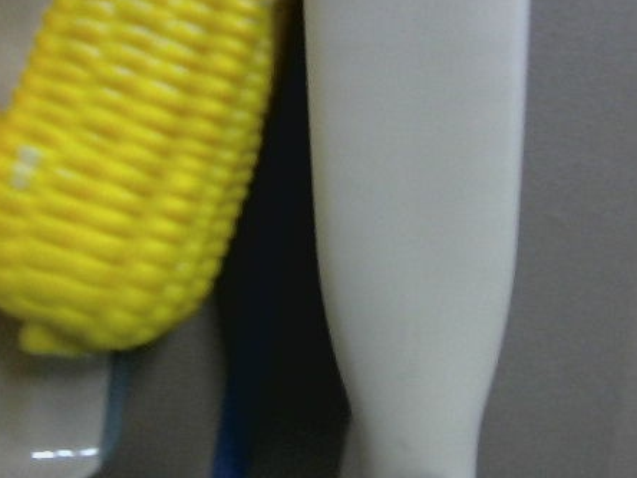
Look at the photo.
| proximity winner the spot at pixel (158, 343) vs the spot at pixel (477, 197) | The spot at pixel (477, 197) |
| relative depth the spot at pixel (601, 58) wrt the spot at pixel (462, 155) | 5 centimeters |
| extra depth of the spot at pixel (499, 445) over the spot at pixel (514, 101) | 6 centimeters |
| est. distance the spot at pixel (477, 197) to the spot at pixel (601, 58) | 8 centimeters |
